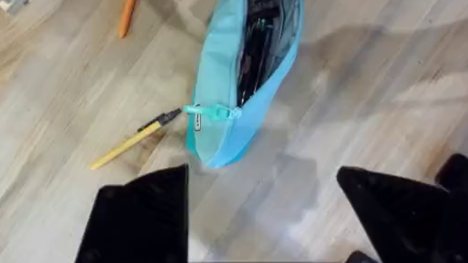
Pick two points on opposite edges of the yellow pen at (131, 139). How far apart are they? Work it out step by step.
True span ≈ 14.2 cm
Opposite edges: (91, 166), (178, 109)
Apparent span = √((178 − 91)² + (166 − 109)²) = 104 px
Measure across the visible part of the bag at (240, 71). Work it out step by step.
True span ≈ 9.9 cm
Opposite edges: (200, 59), (280, 84)
Apparent span = √((280 − 200)² + (84 − 59)²) = 84 px
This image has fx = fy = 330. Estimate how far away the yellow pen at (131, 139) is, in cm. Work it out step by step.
Distance = focal length × true span ÷ apparent span = 330 × 14.2 ÷ 104 = 45.1 cm
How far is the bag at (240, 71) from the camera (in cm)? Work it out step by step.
Distance = focal length × true span ÷ apparent span = 330 × 9.9 ÷ 84 = 38.9 cm
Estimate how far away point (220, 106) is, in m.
0.36
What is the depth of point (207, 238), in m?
0.44
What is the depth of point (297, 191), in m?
0.43
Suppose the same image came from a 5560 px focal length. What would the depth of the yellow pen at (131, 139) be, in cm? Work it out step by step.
Distance = focal length × true span ÷ apparent span = 5560 × 14.2 ÷ 104 = 759.2 cm
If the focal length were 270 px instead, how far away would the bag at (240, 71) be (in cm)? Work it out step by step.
Distance = focal length × true span ÷ apparent span = 270 × 9.9 ÷ 84 = 31.8 cm
